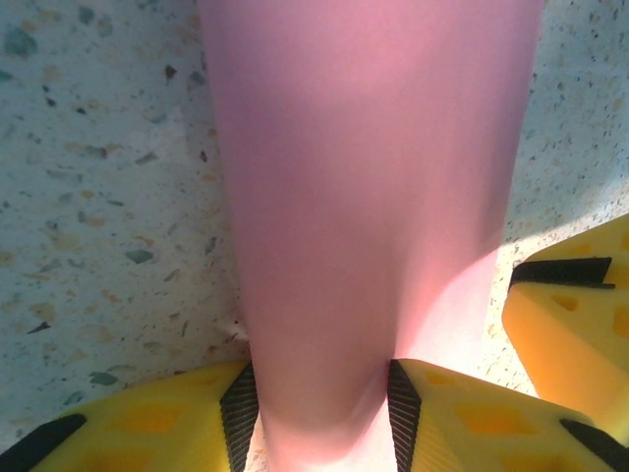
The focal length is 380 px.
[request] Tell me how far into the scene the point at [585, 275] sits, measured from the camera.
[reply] 9.3 centimeters
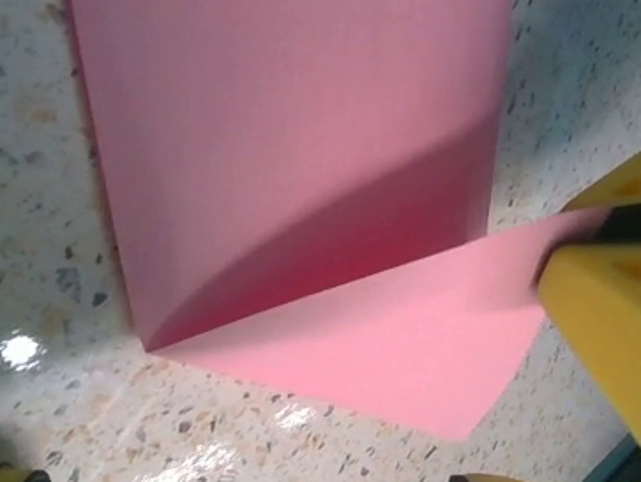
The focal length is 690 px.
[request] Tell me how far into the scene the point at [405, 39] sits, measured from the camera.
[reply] 12.3 centimeters
